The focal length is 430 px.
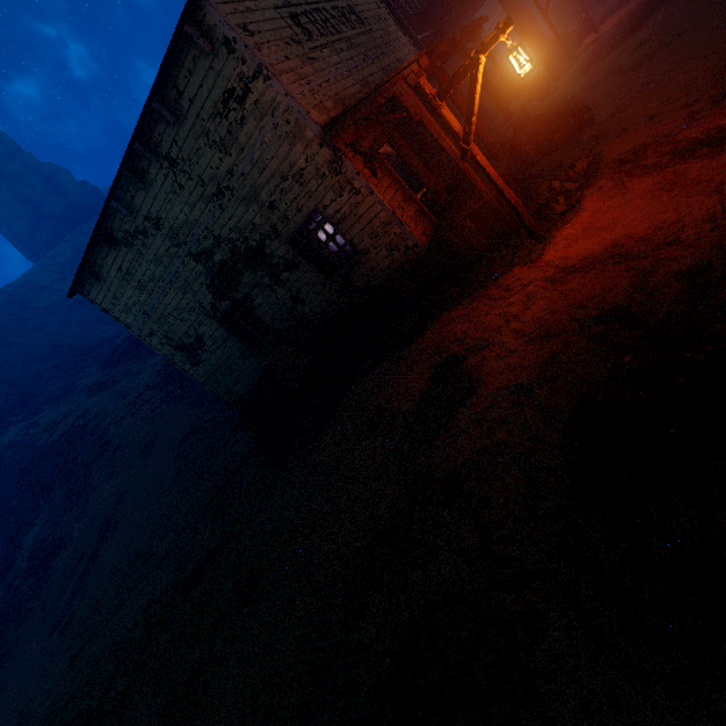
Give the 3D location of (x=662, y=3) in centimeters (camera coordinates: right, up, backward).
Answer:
(963, 1145, -1391)

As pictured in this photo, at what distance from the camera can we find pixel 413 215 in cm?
1029

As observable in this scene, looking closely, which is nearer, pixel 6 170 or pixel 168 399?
pixel 168 399

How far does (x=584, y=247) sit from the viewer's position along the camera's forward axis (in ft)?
21.6

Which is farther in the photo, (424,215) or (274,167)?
(424,215)

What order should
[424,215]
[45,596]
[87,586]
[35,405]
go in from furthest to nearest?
1. [35,405]
2. [45,596]
3. [87,586]
4. [424,215]

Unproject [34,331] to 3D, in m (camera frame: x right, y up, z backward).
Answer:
(-35.29, 3.21, -49.80)

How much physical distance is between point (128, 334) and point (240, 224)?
127 feet

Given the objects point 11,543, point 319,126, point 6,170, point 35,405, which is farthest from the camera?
point 6,170

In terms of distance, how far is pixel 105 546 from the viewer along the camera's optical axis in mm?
18550

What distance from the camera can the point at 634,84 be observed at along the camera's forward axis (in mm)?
10247

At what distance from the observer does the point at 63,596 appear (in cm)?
1890

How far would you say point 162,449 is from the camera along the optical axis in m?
21.5

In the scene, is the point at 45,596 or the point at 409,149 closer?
the point at 409,149

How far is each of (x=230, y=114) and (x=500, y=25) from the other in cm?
594

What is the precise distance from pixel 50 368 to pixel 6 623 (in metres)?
26.8

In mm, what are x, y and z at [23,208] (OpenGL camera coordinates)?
(-60379, 27436, -83917)

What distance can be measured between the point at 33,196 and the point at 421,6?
9020 centimetres

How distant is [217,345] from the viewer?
1445 cm

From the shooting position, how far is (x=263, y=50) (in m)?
9.02

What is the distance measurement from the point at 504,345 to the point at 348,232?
18.0 feet

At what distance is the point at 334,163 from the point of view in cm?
948

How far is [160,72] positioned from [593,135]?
9.38 meters
